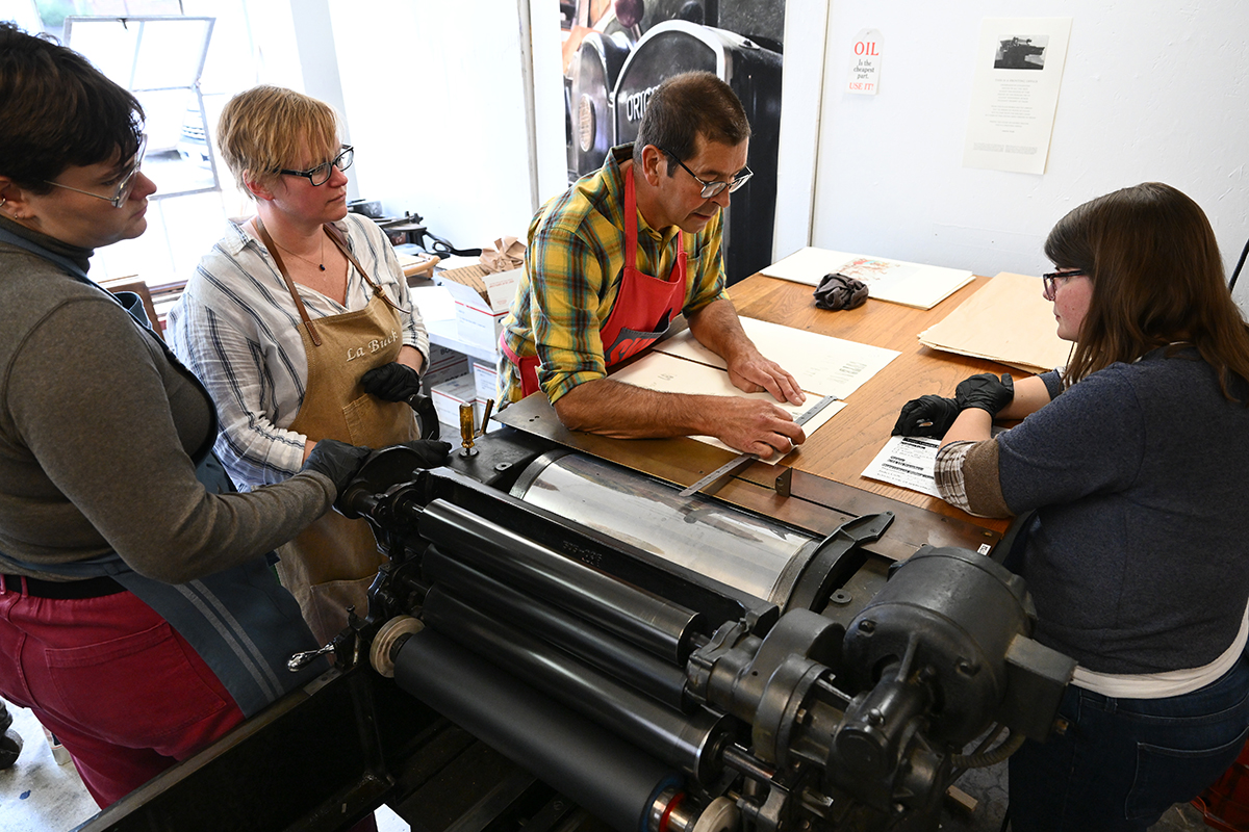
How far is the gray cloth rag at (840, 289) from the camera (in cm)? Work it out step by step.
Opposite edges: (813, 293), (868, 293)
Physical size ≈ 15.8 cm
Size in the image = 868 − 813 = 55 px
Focal length ≈ 780 px
Depth = focal length × physical size / size in the image = 780 × 15.8 / 55 = 224.1 cm
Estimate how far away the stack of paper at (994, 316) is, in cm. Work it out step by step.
Opposite edges: (924, 330), (1064, 365)
Physical size ≈ 36.4 cm
Size in the image = √((1064 − 924)² + (365 − 330)²) = 144 px
Depth = focal length × physical size / size in the image = 780 × 36.4 / 144 = 197.2 cm
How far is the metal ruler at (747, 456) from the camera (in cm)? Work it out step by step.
Opposite edges: (686, 496), (836, 397)
Physical size ≈ 32.5 cm
Size in the image = √((836 − 686)² + (496 − 397)²) = 180 px
Depth = focal length × physical size / size in the image = 780 × 32.5 / 180 = 140.8 cm
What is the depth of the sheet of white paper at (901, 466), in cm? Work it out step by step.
Opposite edges: (861, 472), (933, 472)
Physical size ≈ 13.3 cm
Size in the image = 933 − 861 = 72 px
Depth = focal length × physical size / size in the image = 780 × 13.3 / 72 = 144.1 cm
